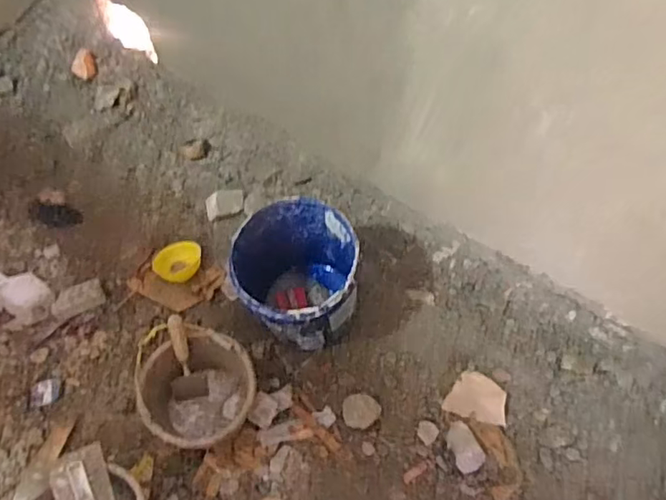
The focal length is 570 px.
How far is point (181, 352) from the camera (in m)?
1.371
